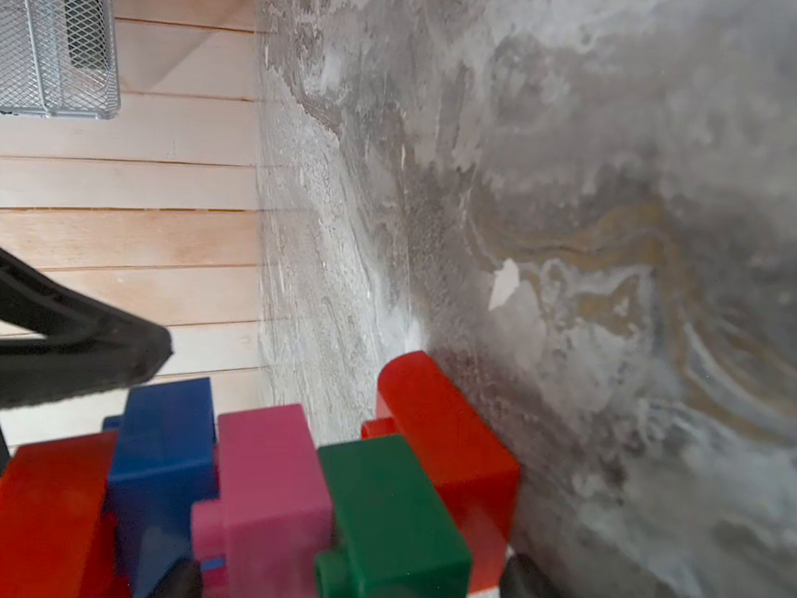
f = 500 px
Input: If I nudge the dark green brick at pixel [392, 576] closer to the pink brick at pixel [267, 526], which way does it travel in the photo, right or left?
Output: Left
Input: To wedge a folded napkin into the gap between the dark green brick at pixel [392, 576] and the blue brick at pixel [163, 467], which side of the blue brick at pixel [163, 467] should it go against, from the camera's view: right or left?
Output: Right
Input: Is a leftward sweep from the image centre the one that risks meeting the blue brick at pixel [163, 467]?
Output: Yes
Input: Suppose a sheet of paper hides the photo's left half. Would most of the pink brick at pixel [267, 526] be hidden?
Output: Yes
